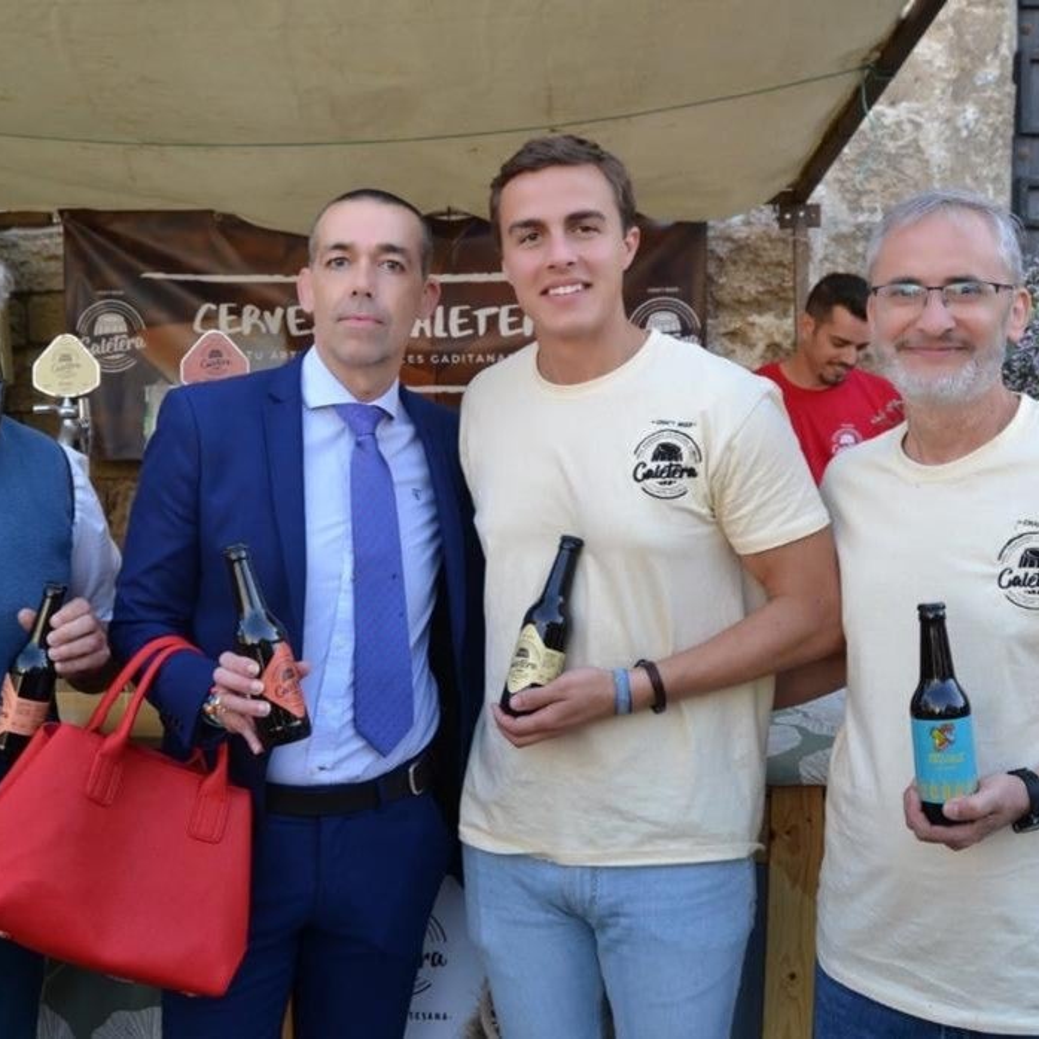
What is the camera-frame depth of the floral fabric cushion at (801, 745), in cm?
271.9
